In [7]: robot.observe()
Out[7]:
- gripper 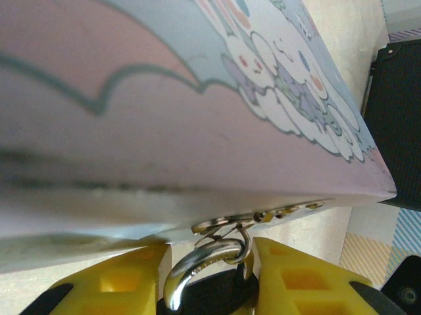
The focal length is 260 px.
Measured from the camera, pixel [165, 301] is 68 mm away.
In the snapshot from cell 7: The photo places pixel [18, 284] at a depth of 126 mm.
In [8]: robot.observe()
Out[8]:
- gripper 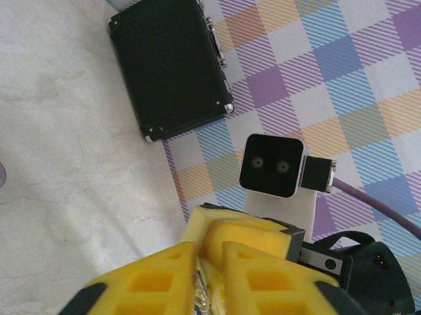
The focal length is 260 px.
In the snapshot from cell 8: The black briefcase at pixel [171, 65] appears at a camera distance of 544 mm.
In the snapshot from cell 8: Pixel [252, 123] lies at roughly 678 mm from the camera.
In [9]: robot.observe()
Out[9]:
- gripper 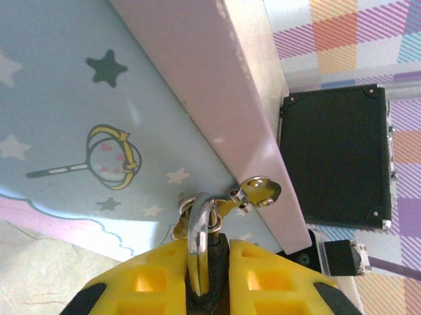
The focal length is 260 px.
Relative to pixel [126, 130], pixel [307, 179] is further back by 454 mm.
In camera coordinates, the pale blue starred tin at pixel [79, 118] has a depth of 72 mm.
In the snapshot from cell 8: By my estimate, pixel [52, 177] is 327 mm from the camera.
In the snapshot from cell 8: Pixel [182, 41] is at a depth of 533 mm.
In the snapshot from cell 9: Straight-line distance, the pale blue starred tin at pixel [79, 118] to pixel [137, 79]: 22 mm.
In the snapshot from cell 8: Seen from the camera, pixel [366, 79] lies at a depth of 602 mm.
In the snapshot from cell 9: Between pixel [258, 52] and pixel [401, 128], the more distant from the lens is pixel [401, 128].
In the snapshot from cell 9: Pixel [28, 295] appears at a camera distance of 132 mm.
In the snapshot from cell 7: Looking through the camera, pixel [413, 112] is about 435 mm away.
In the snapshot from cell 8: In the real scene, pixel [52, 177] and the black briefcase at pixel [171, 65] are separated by 333 mm, point to point.
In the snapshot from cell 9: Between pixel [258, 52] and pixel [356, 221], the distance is 359 mm.
